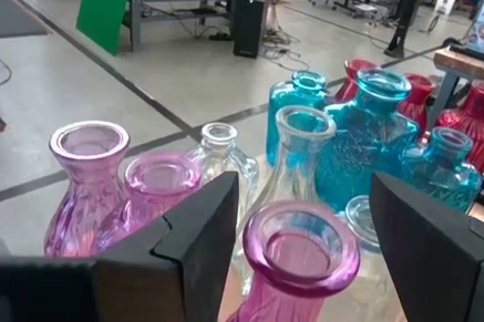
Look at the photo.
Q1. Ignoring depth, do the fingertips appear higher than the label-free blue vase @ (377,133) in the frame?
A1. No.

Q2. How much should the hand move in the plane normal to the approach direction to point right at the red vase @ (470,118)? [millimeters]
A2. The in-plane displacement from the gripper axis to the red vase @ (470,118) amounts to 168 mm right and 52 mm down.

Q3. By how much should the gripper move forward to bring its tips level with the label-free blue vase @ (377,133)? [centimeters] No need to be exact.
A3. Approx. 17 cm.

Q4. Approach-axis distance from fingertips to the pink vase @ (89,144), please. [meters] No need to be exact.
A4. 0.07 m more.

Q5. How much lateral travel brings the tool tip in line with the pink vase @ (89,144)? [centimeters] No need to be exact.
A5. Roughly 10 cm left for the pink vase @ (89,144).

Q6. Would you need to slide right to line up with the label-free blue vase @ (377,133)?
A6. yes

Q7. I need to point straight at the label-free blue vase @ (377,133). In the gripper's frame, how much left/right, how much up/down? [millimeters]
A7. Aligning the claw with the label-free blue vase @ (377,133) in the gripper's frame takes 69 mm right and 49 mm down.

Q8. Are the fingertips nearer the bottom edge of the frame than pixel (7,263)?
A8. No.

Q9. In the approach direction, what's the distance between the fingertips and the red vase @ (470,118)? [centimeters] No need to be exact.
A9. 22 cm from the fingertips.

